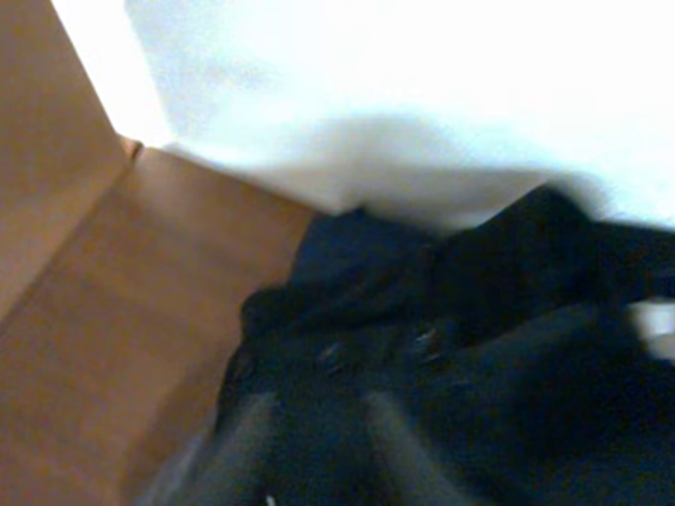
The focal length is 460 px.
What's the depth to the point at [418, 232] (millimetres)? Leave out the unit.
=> 343
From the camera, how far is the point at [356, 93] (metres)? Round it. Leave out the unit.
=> 0.30
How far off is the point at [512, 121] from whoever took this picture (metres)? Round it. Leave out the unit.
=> 0.27
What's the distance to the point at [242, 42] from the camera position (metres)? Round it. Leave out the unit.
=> 0.29
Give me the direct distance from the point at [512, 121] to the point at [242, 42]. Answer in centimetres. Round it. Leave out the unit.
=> 18
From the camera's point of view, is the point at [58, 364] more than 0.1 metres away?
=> Yes.
